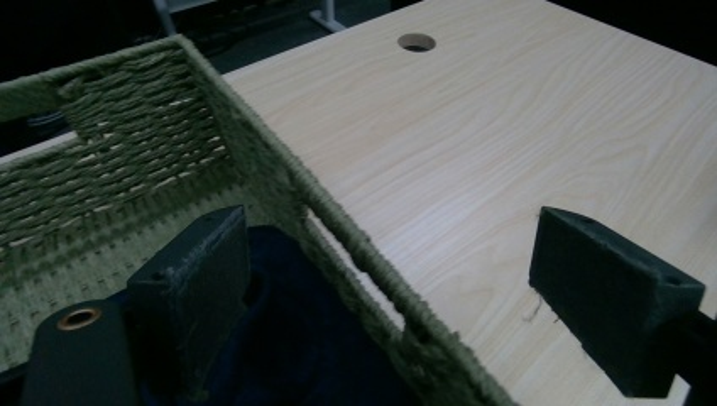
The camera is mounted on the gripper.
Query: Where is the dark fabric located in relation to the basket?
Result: Inside the basket
Query: depth of the point at (x=514, y=263)
[millimeters] Roughly is fine.
Result: 273 mm
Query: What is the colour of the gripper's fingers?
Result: Black or very dark grey
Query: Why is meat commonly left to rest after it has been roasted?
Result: Resting allows the meat to retain more of its juices when it is carved.
Query: Guess how far the dark navy cloth at pixel (x=313, y=337) is from the lens. [millimeters] Roughly is fine.
Result: 203 mm
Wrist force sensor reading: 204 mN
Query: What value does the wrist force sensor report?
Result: The wrist force sensor reports 204 mN.
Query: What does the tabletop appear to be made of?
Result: Wood or wood laminate
